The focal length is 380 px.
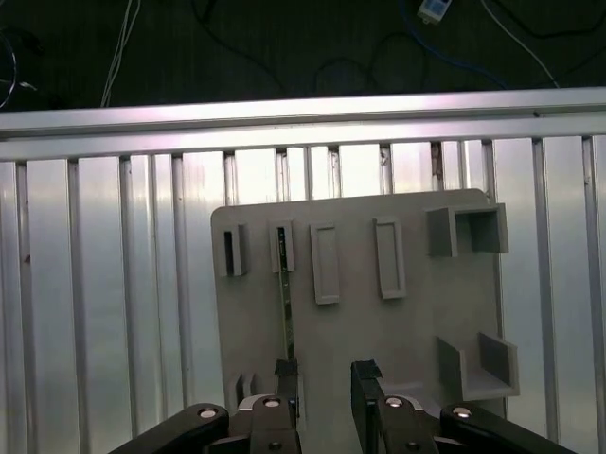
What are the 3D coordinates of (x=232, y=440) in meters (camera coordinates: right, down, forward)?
(-0.019, 0.056, 0.099)

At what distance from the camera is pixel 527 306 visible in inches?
11.28

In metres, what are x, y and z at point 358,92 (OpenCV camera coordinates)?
(0.168, -0.421, 1.126)

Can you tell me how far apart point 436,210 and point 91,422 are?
0.30 meters

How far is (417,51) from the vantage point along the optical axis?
1134mm

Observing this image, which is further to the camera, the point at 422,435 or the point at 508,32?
the point at 508,32

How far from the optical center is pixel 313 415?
27.5 centimetres

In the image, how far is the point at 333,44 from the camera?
3.695ft

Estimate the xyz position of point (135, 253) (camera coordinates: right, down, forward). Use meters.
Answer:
(-0.127, 0.016, 0.284)

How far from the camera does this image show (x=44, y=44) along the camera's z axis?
1120mm

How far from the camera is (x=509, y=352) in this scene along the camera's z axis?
0.24m

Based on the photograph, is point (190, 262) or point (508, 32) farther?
point (508, 32)

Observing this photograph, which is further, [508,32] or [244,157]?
[508,32]

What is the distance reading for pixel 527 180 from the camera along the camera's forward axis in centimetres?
28.8

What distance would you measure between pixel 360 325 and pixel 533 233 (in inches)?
6.03

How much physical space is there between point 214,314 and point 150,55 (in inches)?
43.24

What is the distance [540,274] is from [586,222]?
0.06m

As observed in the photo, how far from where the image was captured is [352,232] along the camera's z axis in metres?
0.28

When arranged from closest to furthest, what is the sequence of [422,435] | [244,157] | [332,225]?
1. [422,435]
2. [332,225]
3. [244,157]

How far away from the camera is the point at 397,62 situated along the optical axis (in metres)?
1.13

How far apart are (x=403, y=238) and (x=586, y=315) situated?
6.20 inches

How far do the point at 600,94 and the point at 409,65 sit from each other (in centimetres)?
93.9

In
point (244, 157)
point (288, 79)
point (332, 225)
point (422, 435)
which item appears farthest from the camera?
point (288, 79)
